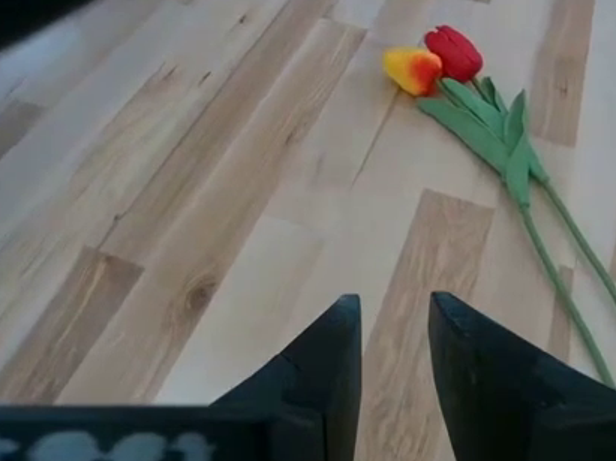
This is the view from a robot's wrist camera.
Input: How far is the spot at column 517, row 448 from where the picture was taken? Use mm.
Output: 58 mm
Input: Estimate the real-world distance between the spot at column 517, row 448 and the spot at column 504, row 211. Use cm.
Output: 25.8 cm
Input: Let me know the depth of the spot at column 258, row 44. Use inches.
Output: 15.4 in
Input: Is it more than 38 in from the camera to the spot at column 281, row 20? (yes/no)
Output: no
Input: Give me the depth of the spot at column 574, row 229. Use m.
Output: 0.283 m
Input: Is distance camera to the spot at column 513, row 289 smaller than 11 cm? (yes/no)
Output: no
